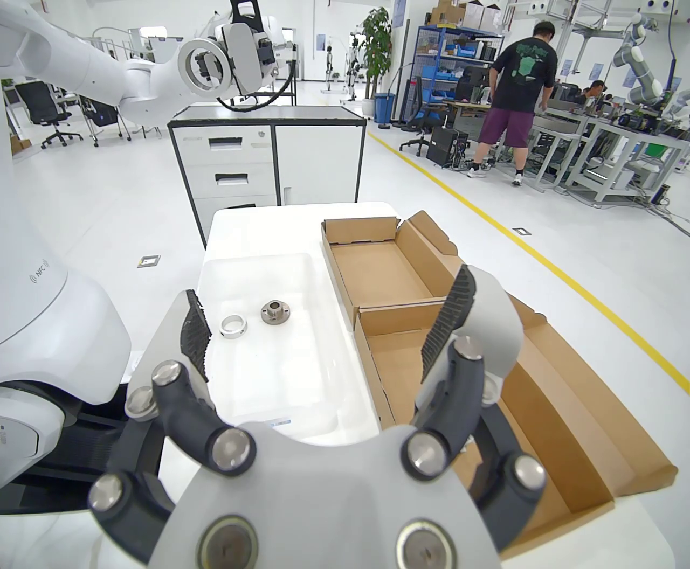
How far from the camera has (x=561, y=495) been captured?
291 mm

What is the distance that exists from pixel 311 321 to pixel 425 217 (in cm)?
46.2

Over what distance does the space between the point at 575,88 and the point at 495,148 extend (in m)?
1.355

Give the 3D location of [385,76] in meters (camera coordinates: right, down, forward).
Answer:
(1.062, -3.883, 4.993)

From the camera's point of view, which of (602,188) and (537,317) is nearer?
(537,317)

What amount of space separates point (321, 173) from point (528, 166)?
4.086 metres

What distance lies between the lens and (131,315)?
1308 mm

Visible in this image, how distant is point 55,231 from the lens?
1867 millimetres

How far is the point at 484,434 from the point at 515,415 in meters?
0.405

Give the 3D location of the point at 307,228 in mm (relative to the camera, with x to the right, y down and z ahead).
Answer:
(-75, -131, 767)

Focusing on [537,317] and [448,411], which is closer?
[448,411]

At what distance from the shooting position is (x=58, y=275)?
0.350 m

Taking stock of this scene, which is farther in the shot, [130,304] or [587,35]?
[587,35]

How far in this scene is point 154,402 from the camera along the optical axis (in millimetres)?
74

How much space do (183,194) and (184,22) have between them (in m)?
4.314

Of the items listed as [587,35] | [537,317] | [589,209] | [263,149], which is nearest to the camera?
[537,317]

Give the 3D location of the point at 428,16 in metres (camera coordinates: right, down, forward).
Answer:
(1.740, -4.575, 4.324)

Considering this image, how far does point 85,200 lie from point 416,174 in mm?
3465

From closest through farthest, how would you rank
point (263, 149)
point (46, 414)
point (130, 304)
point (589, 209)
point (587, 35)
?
point (46, 414)
point (263, 149)
point (130, 304)
point (589, 209)
point (587, 35)

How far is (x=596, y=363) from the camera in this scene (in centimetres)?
123.1

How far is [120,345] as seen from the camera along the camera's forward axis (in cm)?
43.0

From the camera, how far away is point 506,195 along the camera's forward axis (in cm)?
286.9

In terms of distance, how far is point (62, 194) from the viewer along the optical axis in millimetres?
2355
